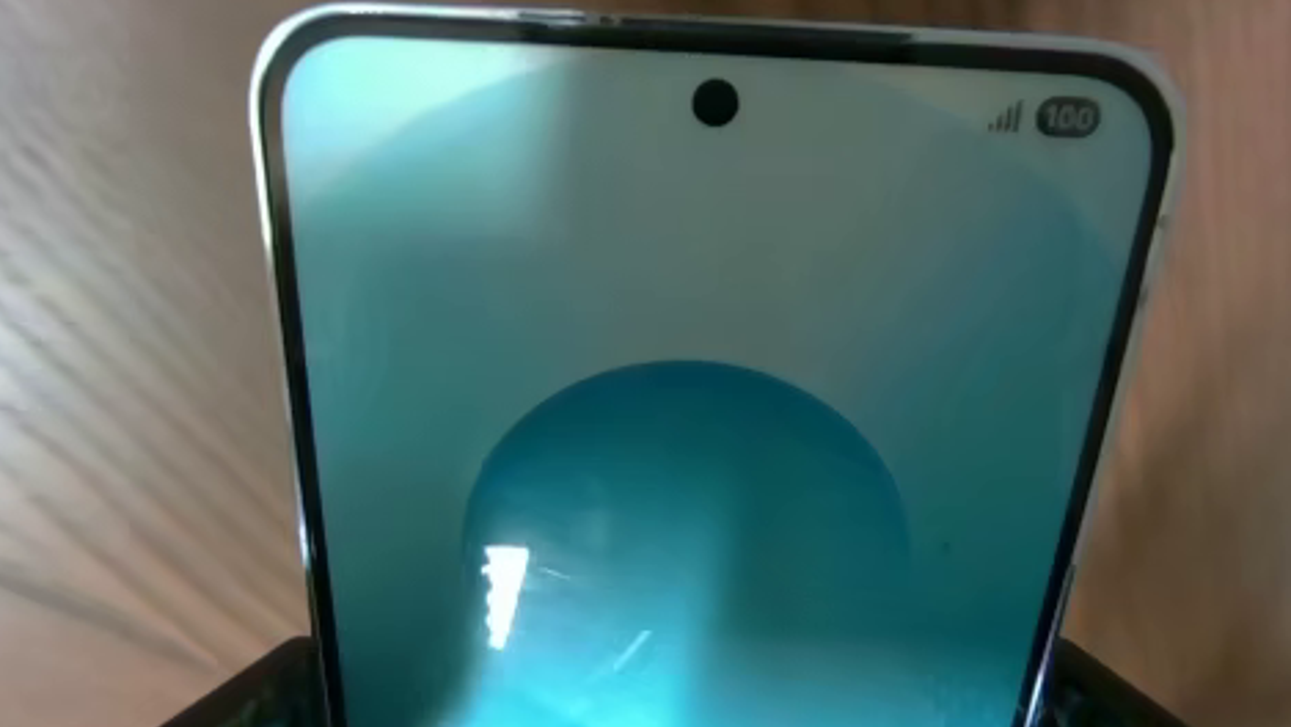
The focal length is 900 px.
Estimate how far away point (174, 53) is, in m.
0.152
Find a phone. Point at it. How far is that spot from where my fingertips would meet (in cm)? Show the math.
Where the fingertips would meet: pixel (655, 695), depth ≈ 9.5 cm
Phone: pixel (708, 268), depth ≈ 7.3 cm
Forward = object depth - fingertip depth = 7.3 - 9.5 = -2.2 cm
Right of the fingertips ≈ 0.5 cm
Down from the fingertips ≈ -4.3 cm
Distance = √(forward² + right² + down²) = √((-2.2)² + 0.5² + (-4.3)²) = 4.9 cm
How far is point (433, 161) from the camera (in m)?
0.070
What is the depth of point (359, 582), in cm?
8.5
